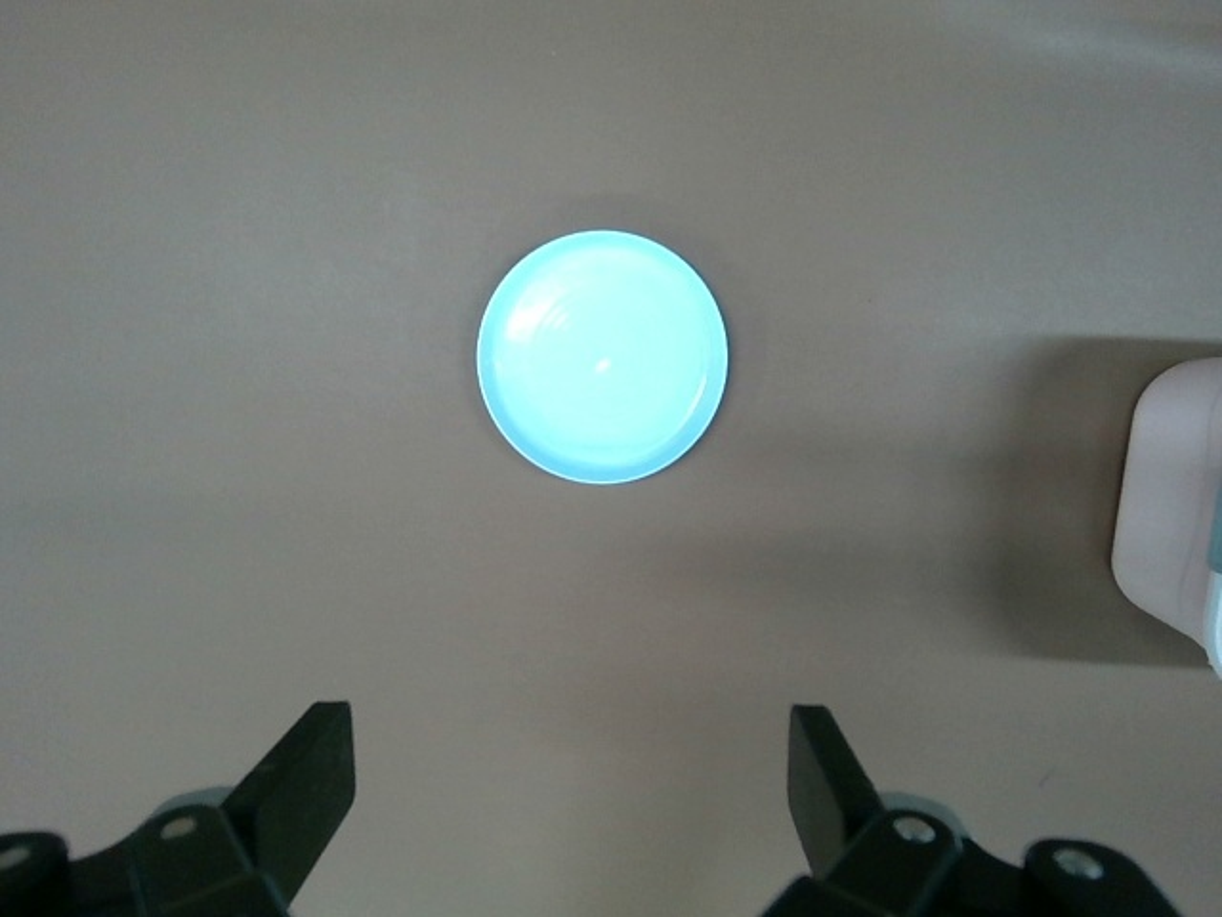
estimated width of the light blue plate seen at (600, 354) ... 18.4cm
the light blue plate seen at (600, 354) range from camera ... 55.8cm
